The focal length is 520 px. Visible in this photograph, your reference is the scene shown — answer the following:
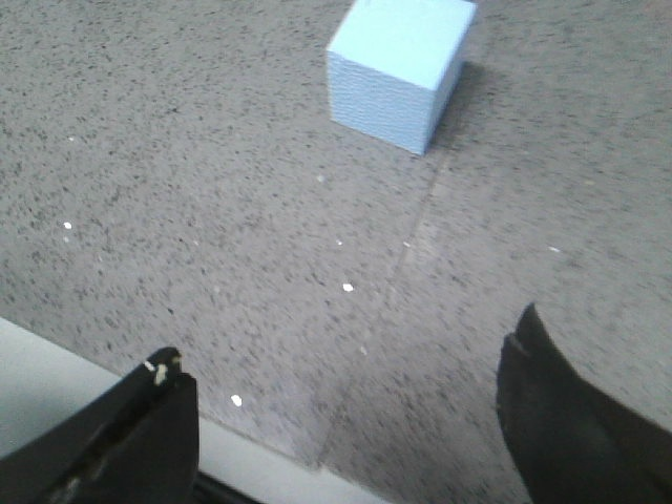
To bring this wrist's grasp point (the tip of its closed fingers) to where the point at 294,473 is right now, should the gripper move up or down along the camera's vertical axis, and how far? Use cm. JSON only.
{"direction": "down", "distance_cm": 7.8}

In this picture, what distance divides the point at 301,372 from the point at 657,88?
27.4cm

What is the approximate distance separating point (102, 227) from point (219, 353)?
103mm

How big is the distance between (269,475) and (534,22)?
318 millimetres

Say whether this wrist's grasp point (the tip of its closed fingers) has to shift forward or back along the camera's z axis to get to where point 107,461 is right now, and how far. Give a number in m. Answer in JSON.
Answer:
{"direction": "back", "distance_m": 0.038}

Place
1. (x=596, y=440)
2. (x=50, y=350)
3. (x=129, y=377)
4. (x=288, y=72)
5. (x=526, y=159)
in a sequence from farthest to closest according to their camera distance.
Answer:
(x=288, y=72) > (x=526, y=159) > (x=50, y=350) > (x=129, y=377) > (x=596, y=440)

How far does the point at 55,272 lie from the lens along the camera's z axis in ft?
0.941

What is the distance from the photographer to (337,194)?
0.983 feet

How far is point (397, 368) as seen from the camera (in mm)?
260

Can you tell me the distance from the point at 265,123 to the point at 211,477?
0.199m

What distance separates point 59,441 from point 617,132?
32.5cm

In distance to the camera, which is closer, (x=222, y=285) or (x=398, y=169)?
(x=222, y=285)

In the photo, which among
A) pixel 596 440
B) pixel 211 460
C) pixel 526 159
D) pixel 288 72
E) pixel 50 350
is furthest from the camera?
pixel 288 72

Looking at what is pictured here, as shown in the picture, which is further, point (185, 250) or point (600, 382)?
point (185, 250)

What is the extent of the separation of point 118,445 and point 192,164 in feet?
0.807

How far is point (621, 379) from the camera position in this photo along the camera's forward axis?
254 mm

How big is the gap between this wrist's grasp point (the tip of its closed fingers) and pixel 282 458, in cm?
15.2

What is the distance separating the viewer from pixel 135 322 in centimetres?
27.4

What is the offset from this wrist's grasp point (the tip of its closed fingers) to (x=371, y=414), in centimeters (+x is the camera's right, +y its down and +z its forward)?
(1.6, 5.3, 13.6)

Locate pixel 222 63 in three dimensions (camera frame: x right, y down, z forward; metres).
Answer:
(-0.072, -0.115, 0.338)

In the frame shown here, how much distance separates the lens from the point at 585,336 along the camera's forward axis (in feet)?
0.864

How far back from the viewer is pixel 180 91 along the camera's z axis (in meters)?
0.330

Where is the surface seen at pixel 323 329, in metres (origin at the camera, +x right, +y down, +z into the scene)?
(-0.005, 0.047, 0.269)

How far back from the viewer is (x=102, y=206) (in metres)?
0.301

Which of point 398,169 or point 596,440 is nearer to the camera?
point 596,440

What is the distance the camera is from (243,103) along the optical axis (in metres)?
0.326

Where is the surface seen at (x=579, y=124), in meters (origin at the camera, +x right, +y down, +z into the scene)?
(0.147, -0.069, 0.312)
